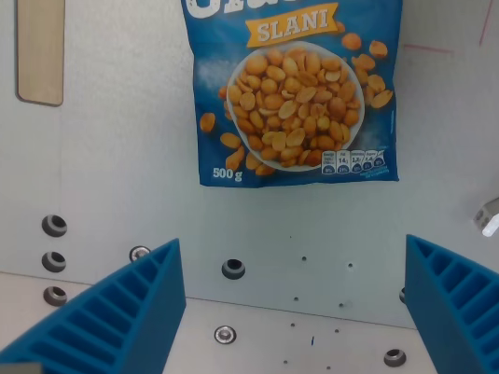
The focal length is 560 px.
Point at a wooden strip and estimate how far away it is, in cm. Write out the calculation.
Location: (40, 40)
Edges: (16, 44), (63, 44)
Apparent size = 63 − 16 = 47 px
Actual size ≈ 3.1 cm
Distance from the camera = focal length × actual size / apparent size = 560 × 3.1 / 47 = 36.9 cm
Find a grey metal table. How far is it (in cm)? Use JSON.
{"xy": [117, 168], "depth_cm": 40.4}
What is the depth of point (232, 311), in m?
0.45
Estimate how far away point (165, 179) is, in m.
0.41
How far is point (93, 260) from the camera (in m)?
0.43
